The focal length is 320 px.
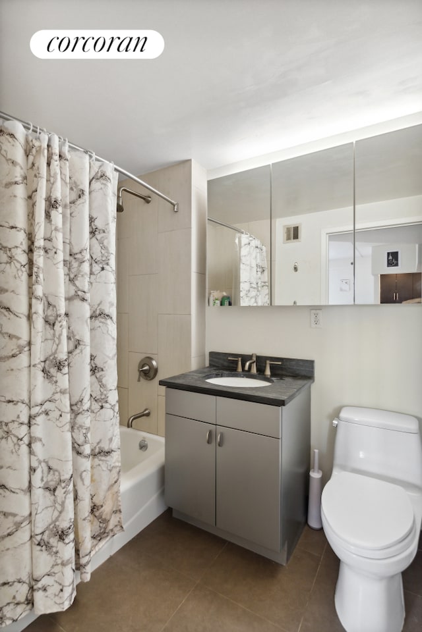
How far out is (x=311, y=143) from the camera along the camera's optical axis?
2023 millimetres

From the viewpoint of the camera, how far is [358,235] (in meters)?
1.82

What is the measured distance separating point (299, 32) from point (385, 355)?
160cm

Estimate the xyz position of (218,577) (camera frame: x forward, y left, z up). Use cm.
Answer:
(154, -4, -127)

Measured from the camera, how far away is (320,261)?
192 cm

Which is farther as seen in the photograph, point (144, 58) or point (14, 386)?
point (144, 58)

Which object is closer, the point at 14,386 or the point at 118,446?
the point at 14,386

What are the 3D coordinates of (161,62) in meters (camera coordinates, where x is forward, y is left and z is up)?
(1.39, 0.21, 1.11)

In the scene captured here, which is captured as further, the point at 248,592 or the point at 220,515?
the point at 220,515

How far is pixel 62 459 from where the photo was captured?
1195 millimetres

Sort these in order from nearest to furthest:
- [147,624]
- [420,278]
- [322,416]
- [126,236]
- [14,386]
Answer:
1. [14,386]
2. [147,624]
3. [420,278]
4. [322,416]
5. [126,236]

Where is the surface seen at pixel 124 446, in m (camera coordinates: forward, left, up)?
(2.40, 0.65, -0.98)

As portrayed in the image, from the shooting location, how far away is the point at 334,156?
6.17 ft

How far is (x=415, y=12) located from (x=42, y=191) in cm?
151

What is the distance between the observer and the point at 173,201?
7.55 feet

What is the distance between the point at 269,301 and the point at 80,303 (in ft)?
3.97

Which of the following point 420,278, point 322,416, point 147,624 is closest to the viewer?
point 147,624

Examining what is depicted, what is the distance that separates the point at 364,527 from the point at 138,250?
222 cm

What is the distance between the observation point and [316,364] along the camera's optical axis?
79.7 inches

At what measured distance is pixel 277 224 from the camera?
207 cm

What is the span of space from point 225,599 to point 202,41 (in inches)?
94.0

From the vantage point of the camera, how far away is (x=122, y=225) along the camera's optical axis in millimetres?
2646

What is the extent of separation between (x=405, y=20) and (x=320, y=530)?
249 cm
